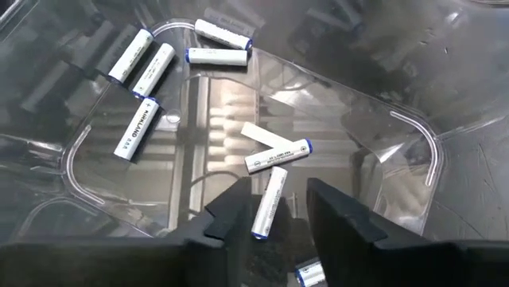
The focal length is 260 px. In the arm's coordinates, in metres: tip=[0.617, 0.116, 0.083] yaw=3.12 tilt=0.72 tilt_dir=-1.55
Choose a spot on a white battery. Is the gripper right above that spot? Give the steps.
White battery: pixel (269, 202)
Going straight down, the gripper lands at: (277, 208)
Gap right in the picture ≈ -0.005 m
Gap up in the picture ≈ 0.003 m
Picture right, in the arm's axes = (cos(yaw), sin(yaw)) = (cos(3.12), sin(3.12)) = (-1.000, 0.022)
Picture up, in the arm's axes = (-sin(yaw), cos(yaw)) = (-0.022, -1.000)
Move = gap right × picture right + gap up × picture up = -0.005 × (-1.000, 0.022) + 0.003 × (-0.022, -1.000) = (0.005, -0.003) m
Target = tip + move = (0.617, 0.116) + (0.005, -0.003) = (0.622, 0.113) m
Distance to move = √(0.005² + (-0.003)²) = 0.006 m
Lined up (within 0.02 m)? 0.006 < 0.02, so yes
